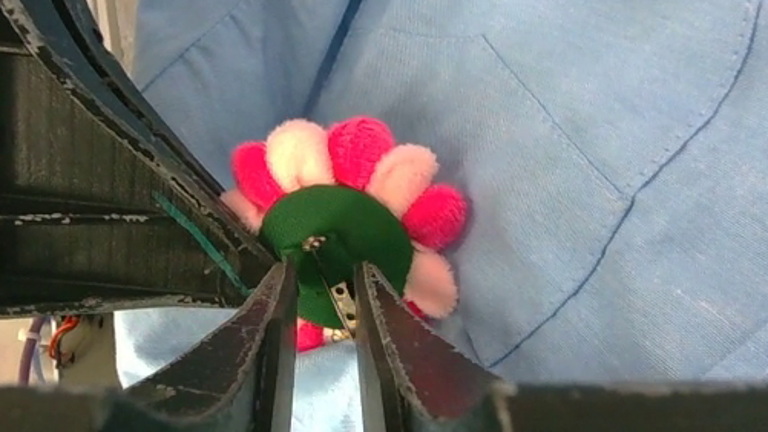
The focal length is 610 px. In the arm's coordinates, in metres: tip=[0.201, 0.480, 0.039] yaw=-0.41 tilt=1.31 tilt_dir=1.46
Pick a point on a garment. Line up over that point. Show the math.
Garment: pixel (580, 11)
Where the gripper would land: (326, 274)
Offset right in the picture ≈ 0.063 m
Offset up in the picture ≈ 0.054 m
Picture right, in the arm's axes = (cos(yaw), sin(yaw)) = (cos(-0.41), sin(-0.41)) = (0.917, -0.399)
Picture up, in the arm's axes = (-sin(yaw), cos(yaw)) = (0.399, 0.917)
Move = offset right × picture right + offset up × picture up = 0.063 × (0.917, -0.399) + 0.054 × (0.399, 0.917) = (0.079, 0.024) m
Goal = tip + move = (0.201, 0.480) + (0.079, 0.024) = (0.280, 0.504) m
Length of the move = √(0.079² + 0.024²) = 0.083 m
Already lined up (within 0.02 m)? 0.083 ≥ 0.02, so no
